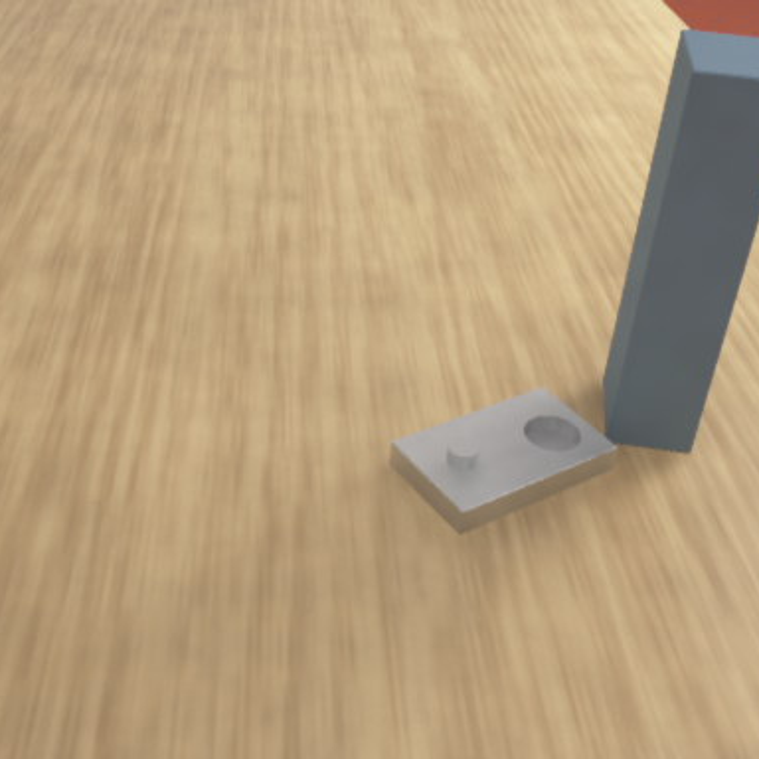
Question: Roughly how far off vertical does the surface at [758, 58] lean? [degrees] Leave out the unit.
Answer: 90

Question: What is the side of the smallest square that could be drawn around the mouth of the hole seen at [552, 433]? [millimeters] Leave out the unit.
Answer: 27

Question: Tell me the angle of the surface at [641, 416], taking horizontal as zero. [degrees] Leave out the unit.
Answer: 90

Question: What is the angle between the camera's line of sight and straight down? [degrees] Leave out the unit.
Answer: 55

